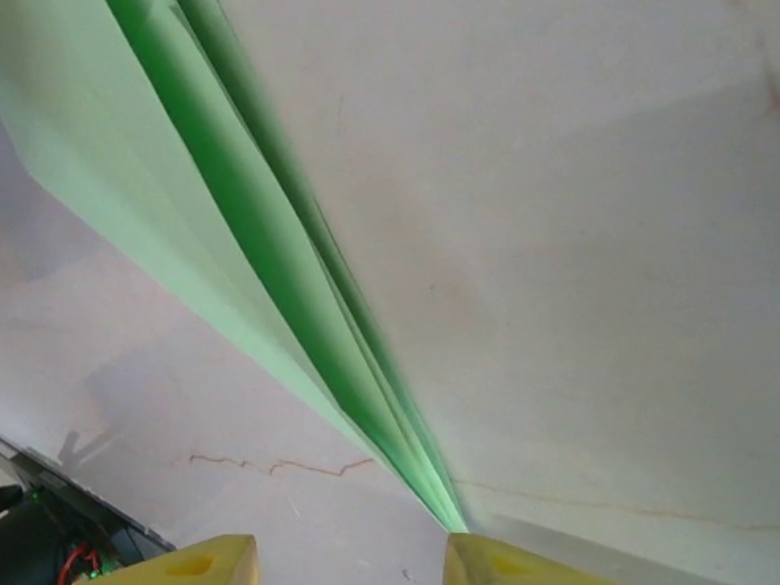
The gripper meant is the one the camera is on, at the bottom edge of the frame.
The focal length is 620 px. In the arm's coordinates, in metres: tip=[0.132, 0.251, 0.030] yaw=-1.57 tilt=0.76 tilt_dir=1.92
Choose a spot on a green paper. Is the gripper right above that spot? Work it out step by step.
Green paper: at (141, 120)
Going straight down, the gripper lands at: (431, 485)
Gap right in the picture ≈ -0.069 m
Gap up in the picture ≈ 0.045 m
Picture right, in the arm's axes = (cos(yaw), sin(yaw)) = (cos(-1.57), sin(-1.57)) = (0.001, -1.000)
Picture up, in the arm's axes = (-sin(yaw), cos(yaw)) = (1.000, 0.001)
Move = gap right × picture right + gap up × picture up = -0.069 × (0.001, -1.000) + 0.045 × (1.000, 0.001) = (0.045, 0.069) m
Goal = tip + move = (0.132, 0.251) + (0.045, 0.069) = (0.177, 0.320) m
Distance to move = √(0.045² + 0.069²) = 0.082 m
Lined up (within 0.02 m)? 0.082 ≥ 0.02, so no
